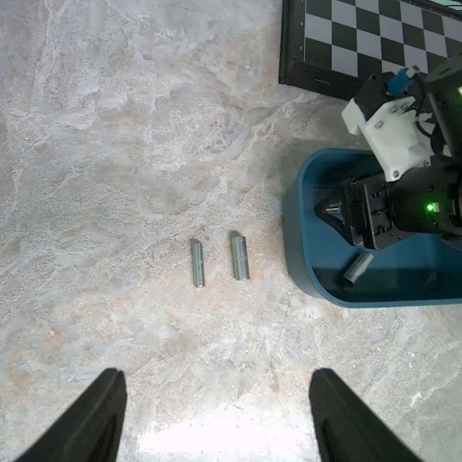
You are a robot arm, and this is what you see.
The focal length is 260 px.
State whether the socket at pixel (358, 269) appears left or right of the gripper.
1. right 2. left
1. right
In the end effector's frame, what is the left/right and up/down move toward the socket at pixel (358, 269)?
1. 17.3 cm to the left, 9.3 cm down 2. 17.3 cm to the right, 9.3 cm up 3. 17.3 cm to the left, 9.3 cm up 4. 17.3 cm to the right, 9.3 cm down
4. 17.3 cm to the right, 9.3 cm down
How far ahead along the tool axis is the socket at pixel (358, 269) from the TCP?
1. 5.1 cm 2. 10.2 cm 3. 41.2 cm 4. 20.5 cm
4. 20.5 cm
